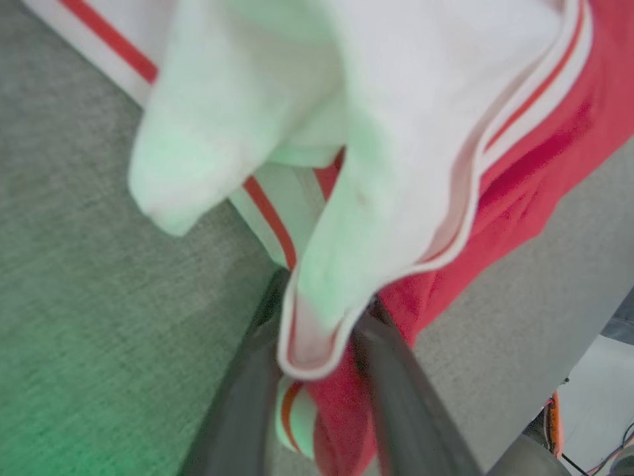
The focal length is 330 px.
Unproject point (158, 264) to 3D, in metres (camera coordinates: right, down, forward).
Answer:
(-0.035, 0.006, 0.073)

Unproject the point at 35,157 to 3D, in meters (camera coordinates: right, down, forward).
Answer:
(-0.055, -0.016, 0.063)

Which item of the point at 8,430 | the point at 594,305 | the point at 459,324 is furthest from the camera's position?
the point at 594,305

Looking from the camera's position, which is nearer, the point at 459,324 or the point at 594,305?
the point at 459,324

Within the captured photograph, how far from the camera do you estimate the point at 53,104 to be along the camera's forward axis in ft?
0.206

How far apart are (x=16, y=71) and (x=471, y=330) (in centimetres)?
14.0

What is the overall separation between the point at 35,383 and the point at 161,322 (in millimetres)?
27

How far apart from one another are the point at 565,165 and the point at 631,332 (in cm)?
72.6

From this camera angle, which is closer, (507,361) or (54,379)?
(54,379)

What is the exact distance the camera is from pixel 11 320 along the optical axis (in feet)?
0.210

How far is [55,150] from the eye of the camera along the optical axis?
6.4 cm

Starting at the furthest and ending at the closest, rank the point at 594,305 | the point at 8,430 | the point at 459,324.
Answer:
the point at 594,305 → the point at 459,324 → the point at 8,430

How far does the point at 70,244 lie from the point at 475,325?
0.397 feet

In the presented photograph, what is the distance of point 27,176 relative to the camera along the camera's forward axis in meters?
0.063

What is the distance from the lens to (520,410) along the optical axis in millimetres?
143

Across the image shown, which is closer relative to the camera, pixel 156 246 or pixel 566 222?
pixel 156 246

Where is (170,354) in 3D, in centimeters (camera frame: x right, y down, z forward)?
(-3.4, 2.6, 7.6)

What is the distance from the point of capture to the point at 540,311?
5.15 inches

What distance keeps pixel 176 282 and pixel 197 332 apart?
13 millimetres

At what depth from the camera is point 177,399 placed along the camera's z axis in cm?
7.8

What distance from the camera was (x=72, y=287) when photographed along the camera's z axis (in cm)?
6.7

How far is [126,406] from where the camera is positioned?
0.242 feet

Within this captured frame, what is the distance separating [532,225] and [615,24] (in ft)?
0.264
